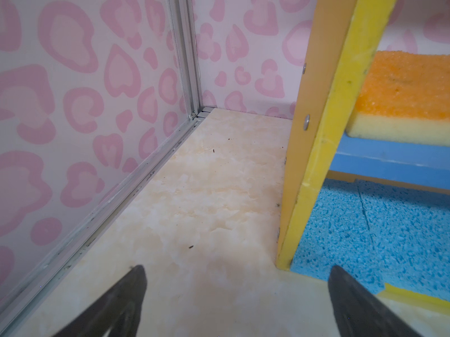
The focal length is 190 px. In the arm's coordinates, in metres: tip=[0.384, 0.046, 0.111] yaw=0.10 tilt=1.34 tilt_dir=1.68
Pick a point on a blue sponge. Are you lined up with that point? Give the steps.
Blue sponge: pixel (432, 243)
Where the gripper would land if lowered vertically: (233, 331)
Gap right in the image ~ 0.199 m
Gap up in the image ~ 0.057 m
Image right, in the arm's axes = (cos(yaw), sin(yaw)) = (cos(0.10), sin(0.10)) = (0.995, 0.100)
Image up, in the arm's axes = (-sin(yaw), cos(yaw)) = (-0.100, 0.995)
Move = gap right * image right + gap up * image up = 0.199 * (0.995, 0.100) + 0.057 * (-0.100, 0.995) = (0.192, 0.077) m
Target = tip + move = (0.384, 0.046) + (0.192, 0.077) = (0.576, 0.123) m
Length of the move = sqrt(0.192**2 + 0.077**2) = 0.207 m
Lined up (within 0.02 m)? 0.207 >= 0.02, so no
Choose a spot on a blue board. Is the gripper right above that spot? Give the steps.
Blue board: pixel (408, 169)
Where the gripper would land if lowered vertically: (233, 331)
Gap right in the image ~ 0.089 m
Gap up in the image ~ 0.032 m
Image right, in the arm's axes = (cos(yaw), sin(yaw)) = (cos(0.10), sin(0.10)) = (0.995, 0.100)
Image up, in the arm's axes = (-sin(yaw), cos(yaw)) = (-0.100, 0.995)
Move = gap right * image right + gap up * image up = 0.089 * (0.995, 0.100) + 0.032 * (-0.100, 0.995) = (0.085, 0.041) m
Target = tip + move = (0.384, 0.046) + (0.085, 0.041) = (0.469, 0.087) m
Length of the move = sqrt(0.085**2 + 0.041**2) = 0.094 m
Lined up (within 0.02 m)? 0.094 >= 0.02, so no
